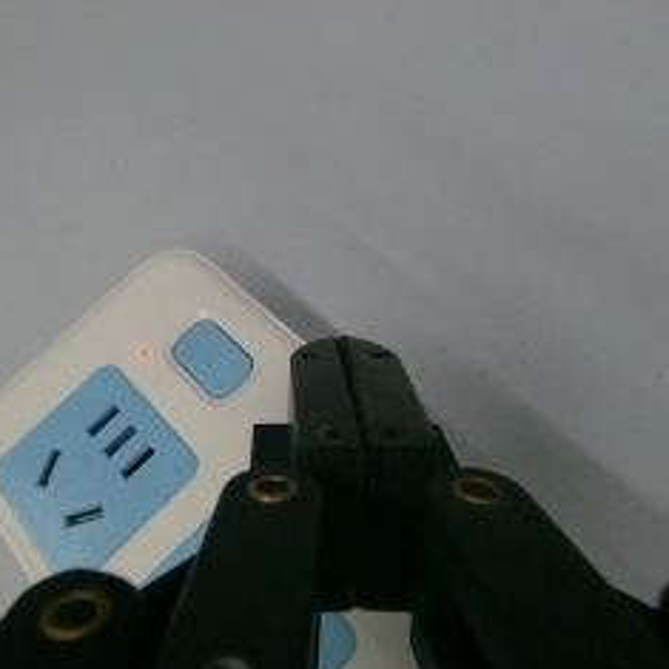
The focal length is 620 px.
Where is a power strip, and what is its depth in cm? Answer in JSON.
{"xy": [106, 448], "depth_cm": 12.3}
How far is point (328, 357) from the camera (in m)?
0.10
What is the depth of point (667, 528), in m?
0.12
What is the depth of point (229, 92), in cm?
19.8
